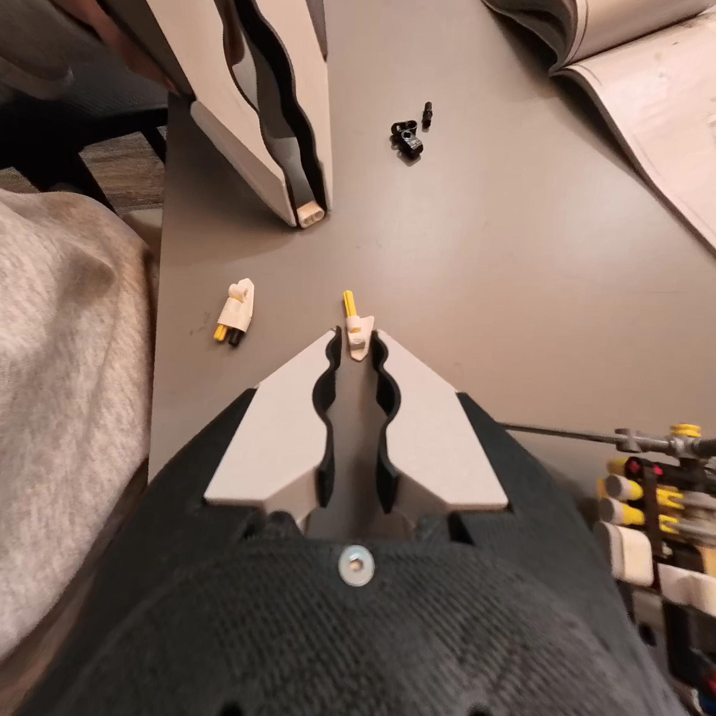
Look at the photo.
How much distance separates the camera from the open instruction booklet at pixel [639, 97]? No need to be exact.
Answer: 19 cm
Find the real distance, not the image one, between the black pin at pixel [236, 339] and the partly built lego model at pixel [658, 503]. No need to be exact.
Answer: 18 cm
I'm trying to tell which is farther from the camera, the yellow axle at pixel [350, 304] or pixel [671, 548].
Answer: the yellow axle at pixel [350, 304]
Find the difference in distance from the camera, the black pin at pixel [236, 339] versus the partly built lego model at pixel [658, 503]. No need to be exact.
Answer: 5 cm
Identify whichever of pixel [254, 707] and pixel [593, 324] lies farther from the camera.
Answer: pixel [593, 324]
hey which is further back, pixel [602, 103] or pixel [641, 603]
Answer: pixel [602, 103]
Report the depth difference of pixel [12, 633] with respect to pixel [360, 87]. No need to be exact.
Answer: -10 cm
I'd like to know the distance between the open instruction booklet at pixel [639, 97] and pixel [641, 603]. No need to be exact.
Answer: 27 cm
